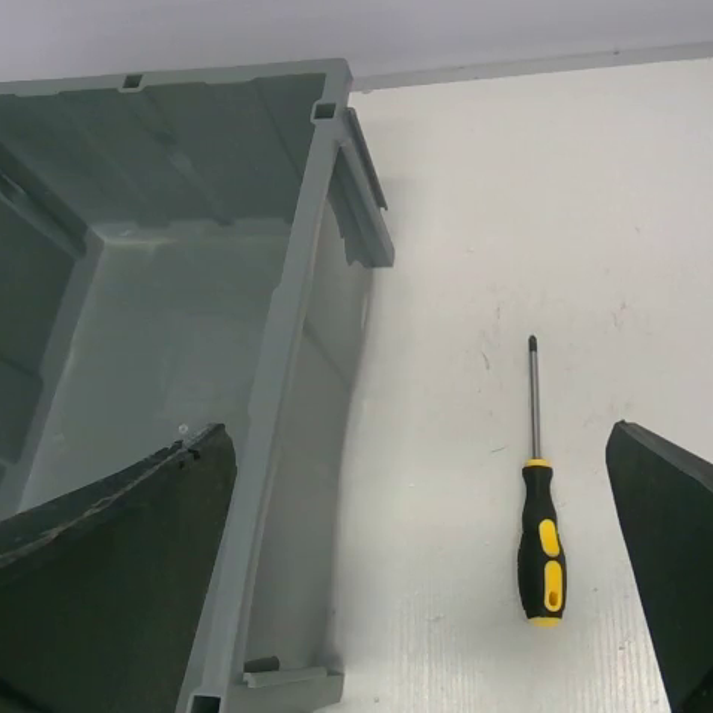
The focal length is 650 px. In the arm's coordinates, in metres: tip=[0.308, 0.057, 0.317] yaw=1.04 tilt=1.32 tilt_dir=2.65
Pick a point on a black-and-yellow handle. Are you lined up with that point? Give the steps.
Black-and-yellow handle: pixel (543, 560)
Spot straight below the gripper: (496, 576)
Offset right in the image: about 0.030 m
Offset up in the image: about 0.006 m
Image right, in the arm's axes = (cos(yaw), sin(yaw)) = (cos(1.04), sin(1.04)) = (0.506, 0.862)
Image up, in the arm's axes = (-sin(yaw), cos(yaw)) = (-0.862, 0.506)
Move = offset right * image right + offset up * image up = 0.030 * (0.506, 0.862) + 0.006 * (-0.862, 0.506) = (0.010, 0.029) m
Target = tip + move = (0.308, 0.057) + (0.010, 0.029) = (0.318, 0.086) m
Distance to move = sqrt(0.010^2 + 0.029^2) = 0.031 m
Lined up (within 0.02 m)? 0.031 >= 0.02, so no
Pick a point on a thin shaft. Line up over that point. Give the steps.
Thin shaft: pixel (534, 376)
Spot straight below the gripper: (496, 576)
Offset right in the image: about 0.033 m
Offset up in the image: about 0.138 m
Image right, in the arm's axes = (cos(yaw), sin(yaw)) = (cos(1.04), sin(1.04)) = (0.506, 0.862)
Image up, in the arm's axes = (-sin(yaw), cos(yaw)) = (-0.862, 0.506)
Move = offset right * image right + offset up * image up = 0.033 * (0.506, 0.862) + 0.138 * (-0.862, 0.506) = (-0.102, 0.098) m
Target = tip + move = (0.308, 0.057) + (-0.102, 0.098) = (0.206, 0.155) m
Distance to move = sqrt((-0.102)^2 + 0.098^2) = 0.141 m
Lined up already (within 0.02 m)? 0.141 >= 0.02, so no
